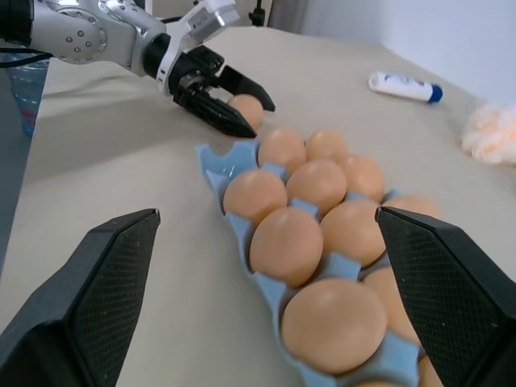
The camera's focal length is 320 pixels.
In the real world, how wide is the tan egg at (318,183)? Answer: 4.0 cm
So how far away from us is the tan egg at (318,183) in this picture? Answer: 23.4 cm
